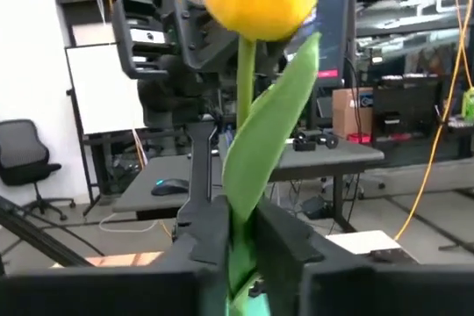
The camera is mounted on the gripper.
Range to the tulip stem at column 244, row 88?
94 millimetres
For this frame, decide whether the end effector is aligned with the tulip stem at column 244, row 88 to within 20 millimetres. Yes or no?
no
